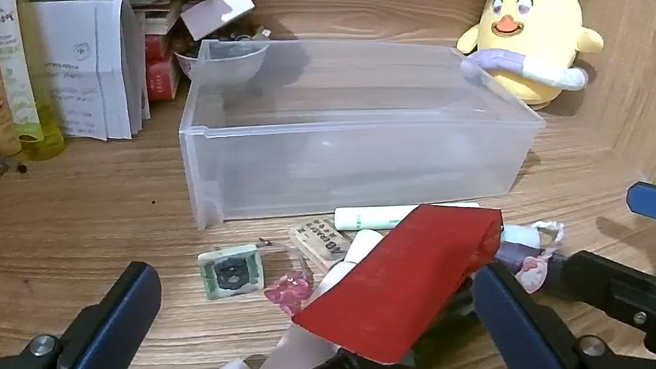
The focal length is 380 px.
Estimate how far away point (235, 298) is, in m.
0.20
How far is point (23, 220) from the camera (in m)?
0.23
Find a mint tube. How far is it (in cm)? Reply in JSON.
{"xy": [379, 217], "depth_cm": 25.2}
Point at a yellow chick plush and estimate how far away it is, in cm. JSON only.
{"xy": [532, 38], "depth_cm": 37.6}
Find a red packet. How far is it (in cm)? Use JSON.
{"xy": [397, 283], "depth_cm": 16.7}
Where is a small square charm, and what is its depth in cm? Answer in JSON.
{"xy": [232, 271], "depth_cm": 19.8}
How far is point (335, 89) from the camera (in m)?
0.38
